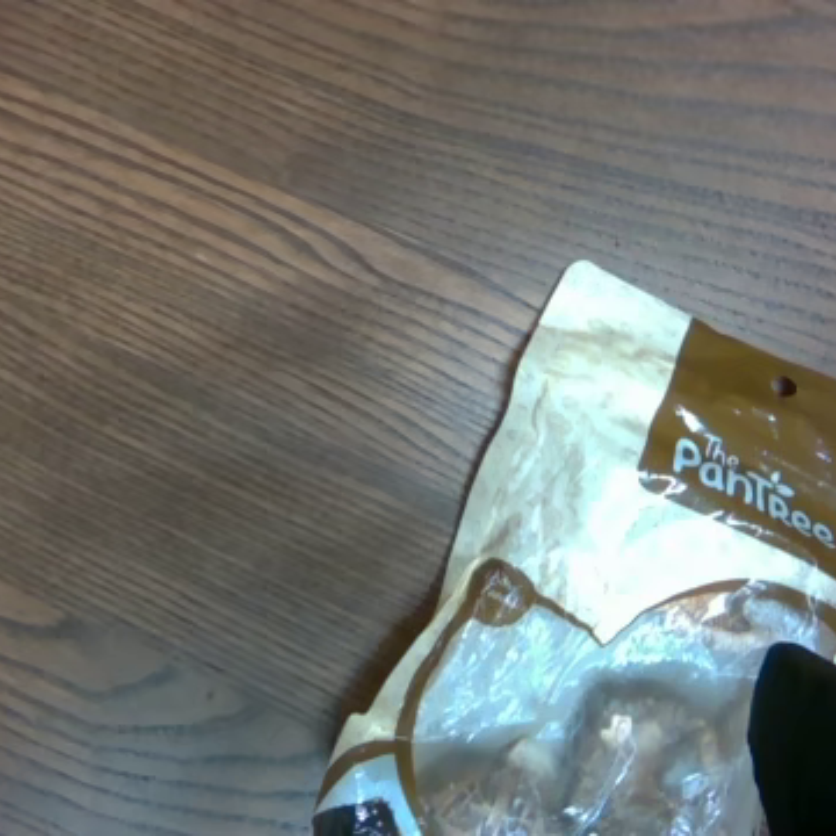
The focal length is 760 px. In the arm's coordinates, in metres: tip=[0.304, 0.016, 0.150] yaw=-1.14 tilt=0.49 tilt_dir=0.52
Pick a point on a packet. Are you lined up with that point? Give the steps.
Packet: pixel (721, 512)
Where the gripper would land: (360, 537)
Gap right in the image ≈ 0.105 m
Gap up in the image ≈ 0.013 m
Image right, in the arm's axes = (cos(yaw), sin(yaw)) = (cos(-1.14), sin(-1.14)) = (0.418, -0.909)
Image up, in the arm's axes = (-sin(yaw), cos(yaw)) = (0.909, 0.418)
Move = gap right · image right + gap up · image up = 0.105 · (0.418, -0.909) + 0.013 · (0.909, 0.418) = (0.056, -0.090) m
New position = tip + move = (0.304, 0.016) + (0.056, -0.090) = (0.360, -0.074) m
Length of the move = √(0.056² + (-0.090)²) = 0.106 m
Lined up (within 0.02 m)? 0.106 ≥ 0.02, so no
